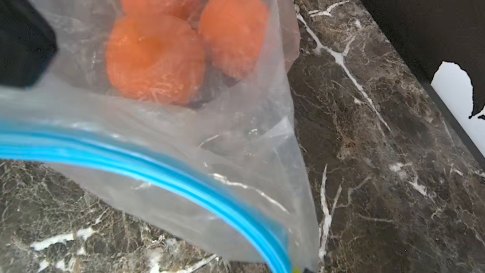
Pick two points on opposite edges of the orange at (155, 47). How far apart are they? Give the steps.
Physical span ≈ 6.6 cm
Endpoints: (152, 101), (158, 15)
Apparent span = √((158 - 152)² + (101 - 15)²) = 86 px
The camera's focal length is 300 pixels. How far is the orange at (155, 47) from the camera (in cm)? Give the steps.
Distance from the camera = focal length × physical span / apparent span = 300 × 6.6 / 86 = 23.0 cm
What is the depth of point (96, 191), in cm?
23.4
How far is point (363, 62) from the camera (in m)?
0.36
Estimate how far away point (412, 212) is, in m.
0.29
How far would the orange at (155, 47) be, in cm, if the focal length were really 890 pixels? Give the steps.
Distance from the camera = focal length × physical span / apparent span = 890 × 6.6 / 86 = 68.3 cm
